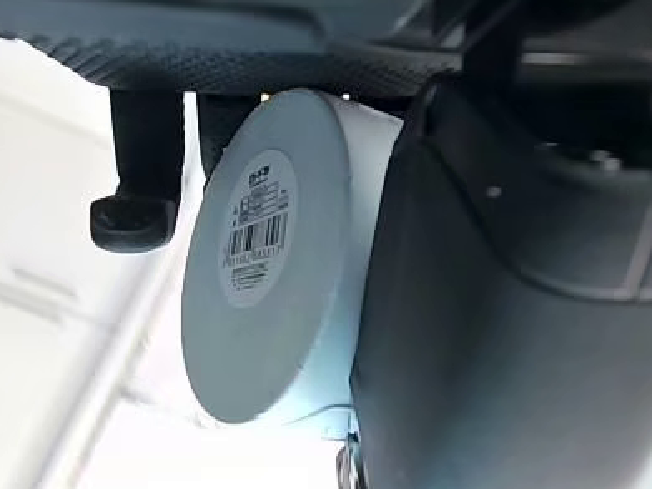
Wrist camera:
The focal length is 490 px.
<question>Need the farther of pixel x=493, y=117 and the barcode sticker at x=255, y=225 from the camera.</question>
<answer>the barcode sticker at x=255, y=225</answer>
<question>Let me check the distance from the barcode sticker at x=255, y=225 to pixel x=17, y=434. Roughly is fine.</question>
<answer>around 106 cm</answer>
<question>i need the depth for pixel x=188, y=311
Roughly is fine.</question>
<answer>around 11 cm</answer>
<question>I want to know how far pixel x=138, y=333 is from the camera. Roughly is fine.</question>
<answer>around 102 cm</answer>
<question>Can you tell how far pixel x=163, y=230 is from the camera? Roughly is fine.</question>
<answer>around 13 cm</answer>
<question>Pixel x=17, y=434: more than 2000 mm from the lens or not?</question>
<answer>no</answer>
